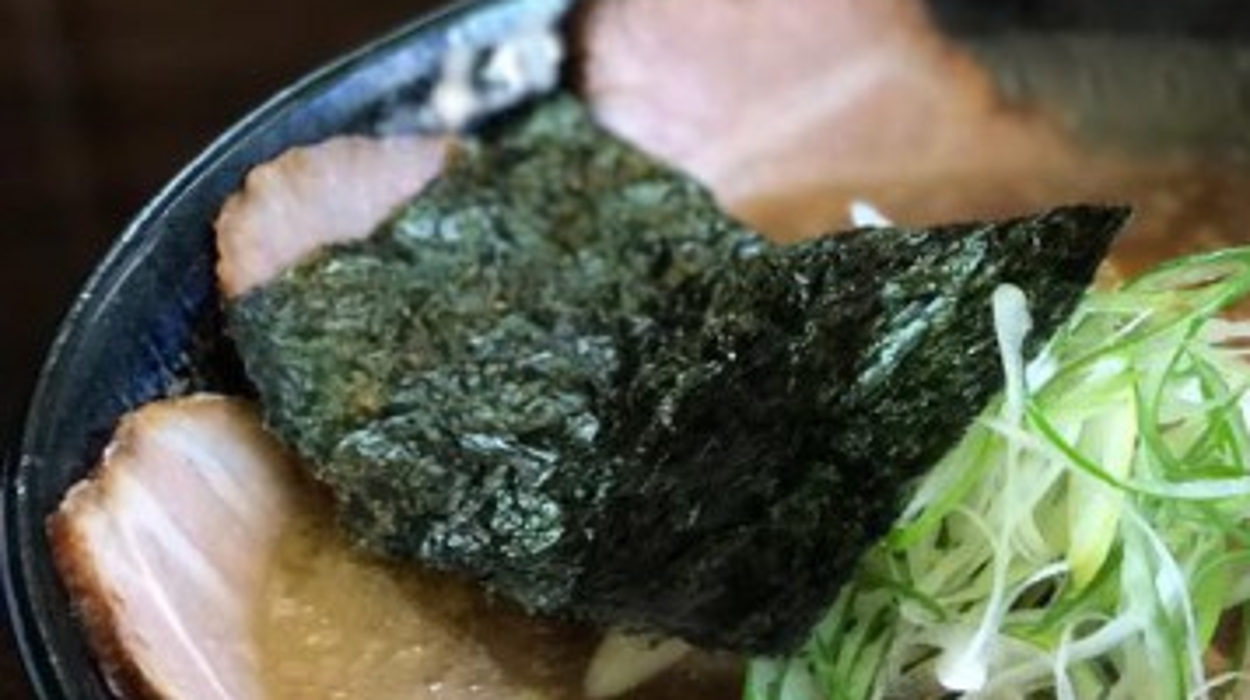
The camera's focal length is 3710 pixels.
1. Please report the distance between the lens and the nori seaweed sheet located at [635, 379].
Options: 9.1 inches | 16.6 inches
16.6 inches
